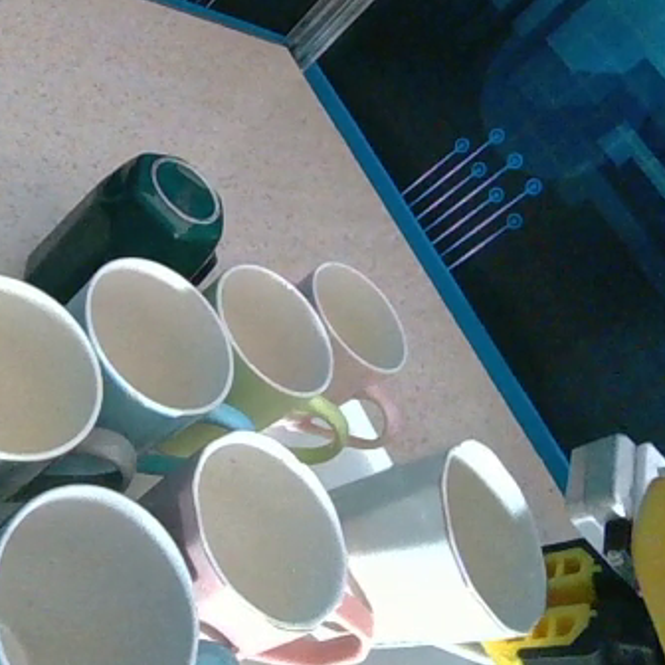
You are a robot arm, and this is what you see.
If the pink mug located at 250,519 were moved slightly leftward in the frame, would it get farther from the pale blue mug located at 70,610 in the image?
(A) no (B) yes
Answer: A
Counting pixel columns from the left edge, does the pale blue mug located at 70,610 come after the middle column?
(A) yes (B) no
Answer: B
